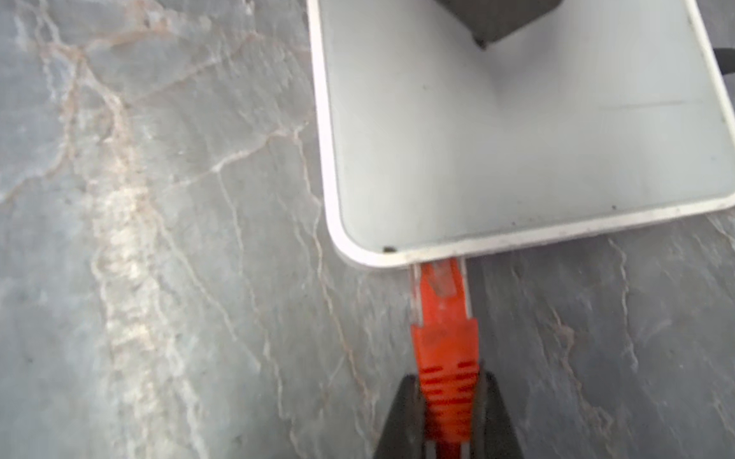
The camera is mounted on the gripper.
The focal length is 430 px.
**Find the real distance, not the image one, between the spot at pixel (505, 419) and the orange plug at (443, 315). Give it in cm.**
2.1 cm.

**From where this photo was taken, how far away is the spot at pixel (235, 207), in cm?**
11.2 cm.

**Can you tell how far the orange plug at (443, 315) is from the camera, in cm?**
9.1 cm.

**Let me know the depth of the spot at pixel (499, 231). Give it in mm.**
90 mm.

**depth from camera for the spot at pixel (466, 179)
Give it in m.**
0.091 m.

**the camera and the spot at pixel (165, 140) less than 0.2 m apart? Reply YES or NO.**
YES.

